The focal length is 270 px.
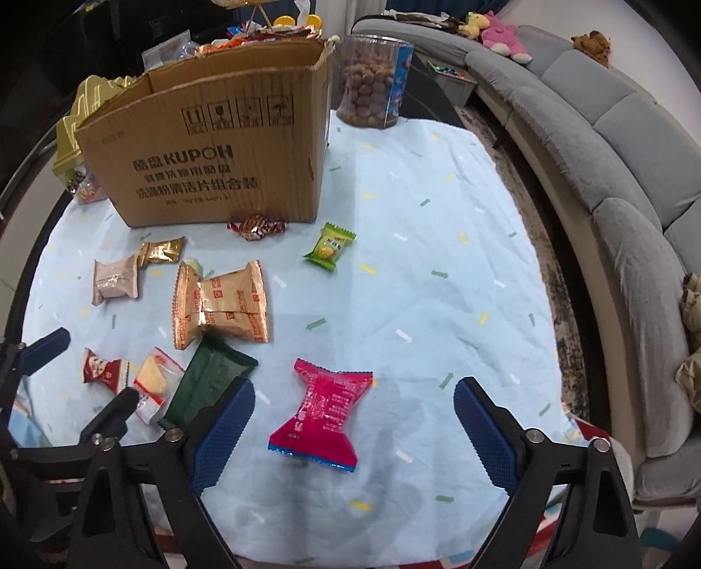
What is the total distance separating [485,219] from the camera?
27.4 cm

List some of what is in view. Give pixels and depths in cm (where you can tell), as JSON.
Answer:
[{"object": "pink packet", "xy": [328, 412], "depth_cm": 15.4}, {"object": "biscuit tub", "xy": [372, 81], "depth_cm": 27.1}, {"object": "grey sofa", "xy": [613, 153]}, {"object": "green candy", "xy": [329, 247], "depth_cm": 22.2}, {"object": "open cardboard box", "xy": [218, 149], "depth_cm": 16.0}, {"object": "light blue tablecloth", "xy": [438, 263], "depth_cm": 24.2}]

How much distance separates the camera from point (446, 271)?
239mm

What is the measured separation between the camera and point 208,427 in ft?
0.232

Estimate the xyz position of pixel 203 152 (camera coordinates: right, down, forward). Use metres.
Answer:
(-0.115, -0.114, 0.160)

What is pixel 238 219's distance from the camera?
0.236m

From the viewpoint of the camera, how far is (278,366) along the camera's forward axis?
19.2 cm

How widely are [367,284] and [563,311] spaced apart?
2.774ft

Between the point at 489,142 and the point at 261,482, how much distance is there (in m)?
1.555

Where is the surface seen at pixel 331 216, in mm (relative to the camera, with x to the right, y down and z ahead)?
(-23, -84, 256)

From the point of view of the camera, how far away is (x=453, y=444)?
0.577ft

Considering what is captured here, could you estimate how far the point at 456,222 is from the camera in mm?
268

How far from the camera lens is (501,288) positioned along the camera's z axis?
237mm

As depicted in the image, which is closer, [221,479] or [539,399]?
[221,479]

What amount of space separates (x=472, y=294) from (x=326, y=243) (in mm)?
139

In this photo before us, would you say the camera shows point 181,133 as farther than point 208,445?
Yes

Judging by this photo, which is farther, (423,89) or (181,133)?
(423,89)

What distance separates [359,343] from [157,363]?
0.555 ft
